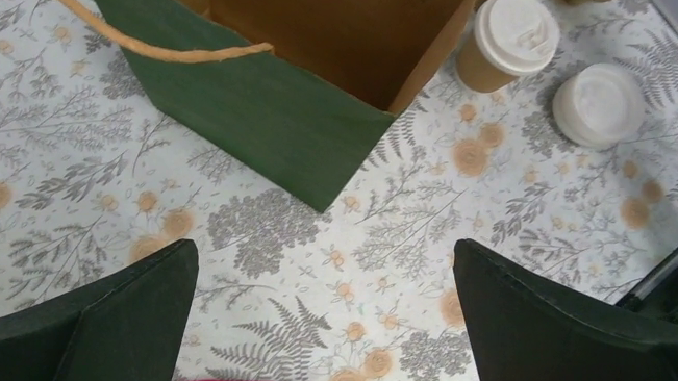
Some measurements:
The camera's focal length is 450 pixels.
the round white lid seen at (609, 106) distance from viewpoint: 20.7 in
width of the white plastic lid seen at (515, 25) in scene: 3.4 in
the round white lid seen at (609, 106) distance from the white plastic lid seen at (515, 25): 6.9 in
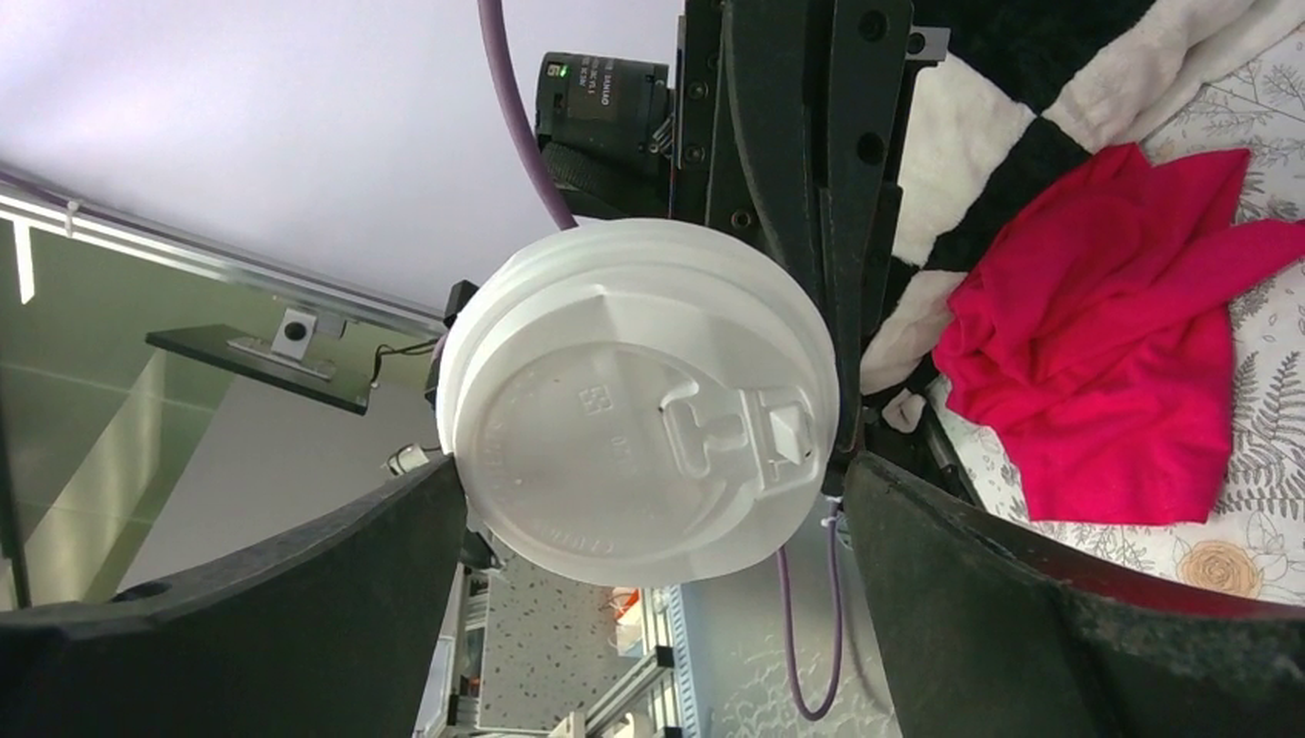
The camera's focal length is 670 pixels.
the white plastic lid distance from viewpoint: 5.1 in
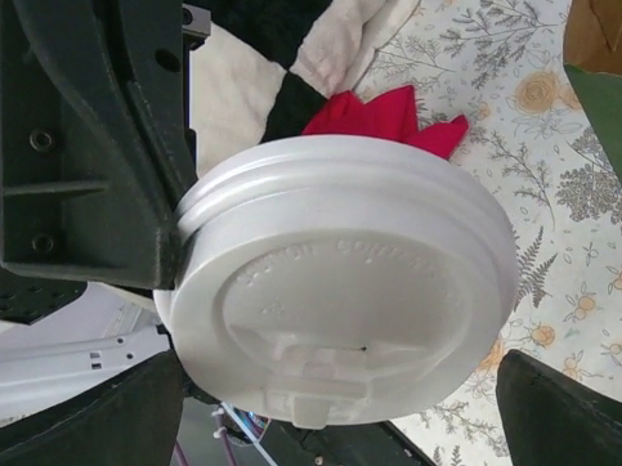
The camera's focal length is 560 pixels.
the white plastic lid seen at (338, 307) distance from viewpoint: 4.8 in
